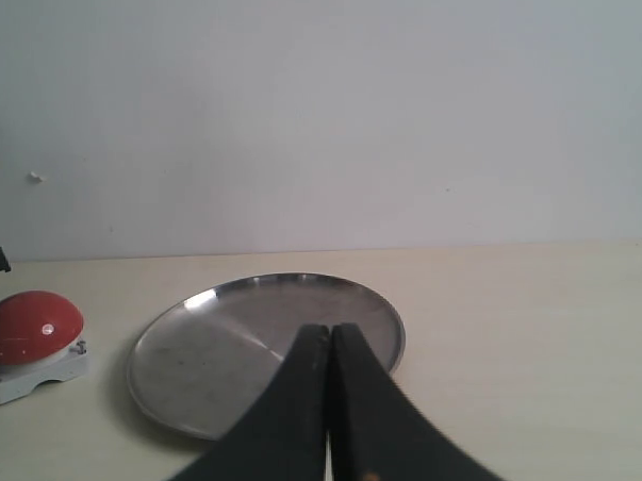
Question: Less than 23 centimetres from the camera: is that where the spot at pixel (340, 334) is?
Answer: Yep

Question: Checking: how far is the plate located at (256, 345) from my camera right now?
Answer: 50.8 centimetres

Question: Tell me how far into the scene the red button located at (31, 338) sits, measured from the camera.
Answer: 45.5 centimetres

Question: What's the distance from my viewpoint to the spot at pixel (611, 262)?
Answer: 61.1 centimetres

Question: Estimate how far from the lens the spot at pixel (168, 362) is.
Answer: 49.2 centimetres

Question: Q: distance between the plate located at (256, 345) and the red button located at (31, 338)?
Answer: 19.1 centimetres

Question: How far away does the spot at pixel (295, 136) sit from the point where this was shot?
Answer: 63.6 centimetres

